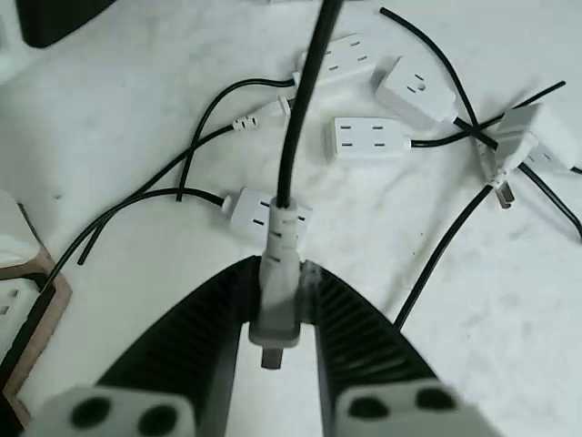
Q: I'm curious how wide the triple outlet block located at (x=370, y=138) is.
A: 3 cm.
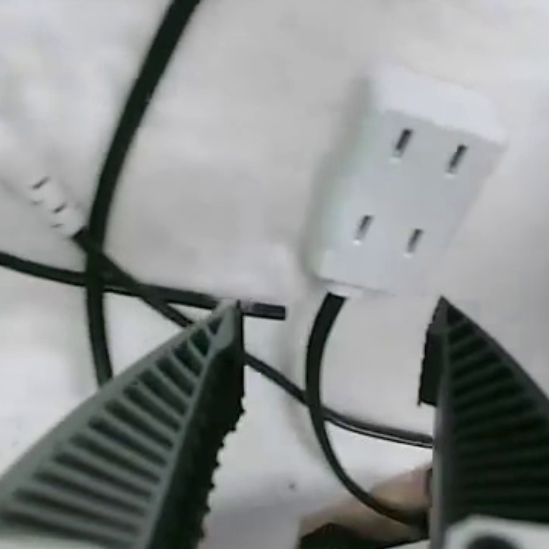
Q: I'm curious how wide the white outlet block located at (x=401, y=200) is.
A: 3 cm.
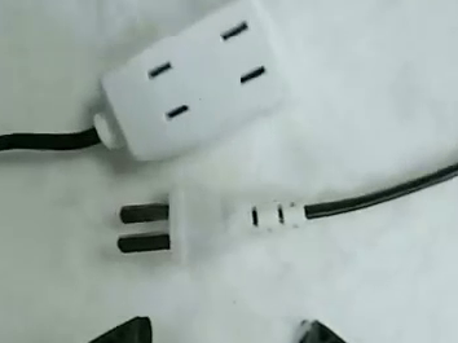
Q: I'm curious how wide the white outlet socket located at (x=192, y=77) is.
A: 3 cm.
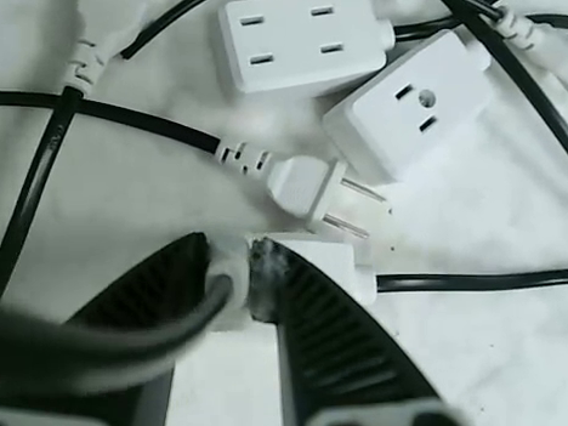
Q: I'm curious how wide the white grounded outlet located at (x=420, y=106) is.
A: 3 cm.
